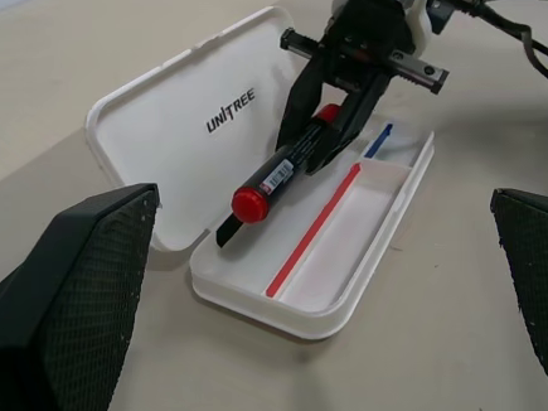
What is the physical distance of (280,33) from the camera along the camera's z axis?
37.2 cm

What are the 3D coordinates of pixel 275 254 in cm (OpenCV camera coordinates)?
(0.1, 2.6, 27.7)

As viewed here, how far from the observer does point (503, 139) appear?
36.1 cm

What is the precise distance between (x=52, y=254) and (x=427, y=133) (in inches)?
13.25

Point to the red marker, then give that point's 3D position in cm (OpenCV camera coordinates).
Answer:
(282, 168), at (0.5, -2.1, 27.3)

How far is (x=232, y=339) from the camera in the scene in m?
0.25

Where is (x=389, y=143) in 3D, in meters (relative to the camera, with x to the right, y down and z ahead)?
(0.085, -0.046, 0.360)

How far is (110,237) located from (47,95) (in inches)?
18.76

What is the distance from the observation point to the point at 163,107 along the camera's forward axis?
0.29m

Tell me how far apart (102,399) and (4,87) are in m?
0.54

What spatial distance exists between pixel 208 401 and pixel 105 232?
0.17m

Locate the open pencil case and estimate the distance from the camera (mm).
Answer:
[334, 285], 258 mm

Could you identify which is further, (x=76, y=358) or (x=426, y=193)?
(x=426, y=193)

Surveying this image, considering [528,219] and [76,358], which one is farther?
[528,219]

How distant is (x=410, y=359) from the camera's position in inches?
9.13

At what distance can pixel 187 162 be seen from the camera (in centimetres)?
29.3

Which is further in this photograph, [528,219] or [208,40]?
[208,40]

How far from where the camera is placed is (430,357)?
23.2 centimetres

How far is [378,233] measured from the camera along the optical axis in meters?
0.27
